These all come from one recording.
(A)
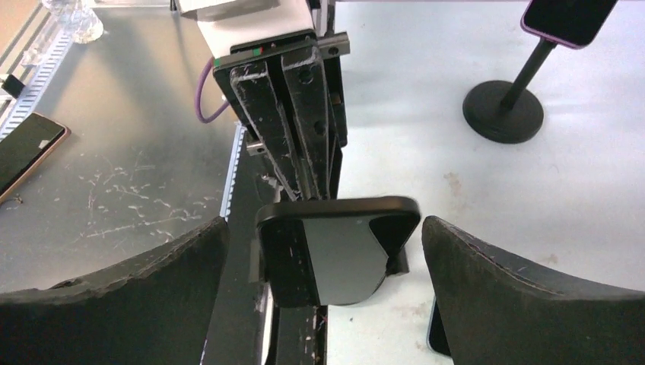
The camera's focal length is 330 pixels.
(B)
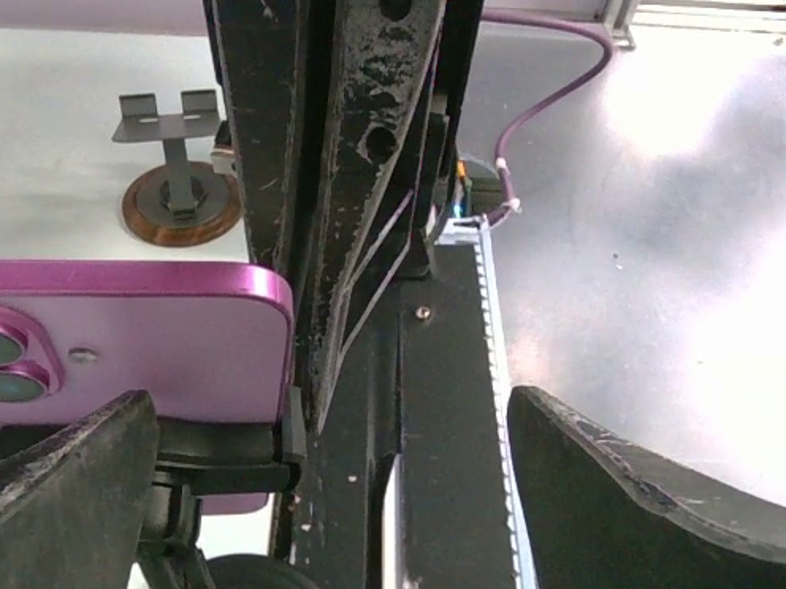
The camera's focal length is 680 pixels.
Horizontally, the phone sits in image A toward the right.
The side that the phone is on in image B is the left.
